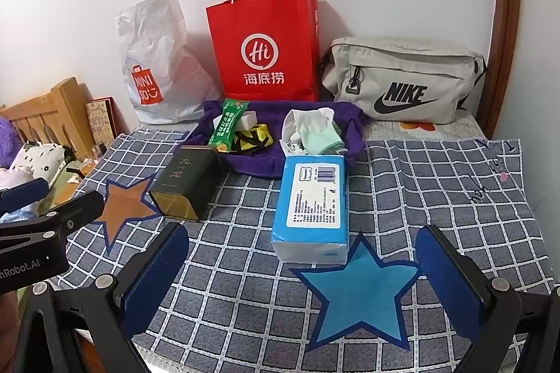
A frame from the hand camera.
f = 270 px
Suppose a haze effect is added that grows stronger toward the bottom of the picture; which of the blue tissue pack or the green snack packet located at (233,108) looks hazier?
=> The blue tissue pack.
For which would a laser rangefinder at the camera measure a shorter light flight time: the blue tissue pack or the green snack packet located at (233,108)?
=> The blue tissue pack.
If they were matching objects, which would take up fewer pixels in this wrist-camera shot, the green snack packet located at (233,108) or the blue tissue pack?
=> The green snack packet.
